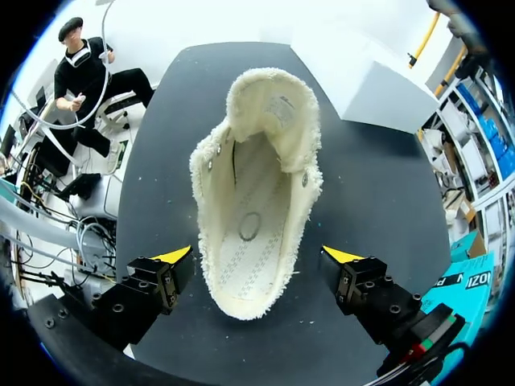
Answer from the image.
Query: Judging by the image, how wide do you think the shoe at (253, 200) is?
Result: Approximately 8.2 cm.
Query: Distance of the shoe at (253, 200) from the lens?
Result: Approximately 19.2 cm.
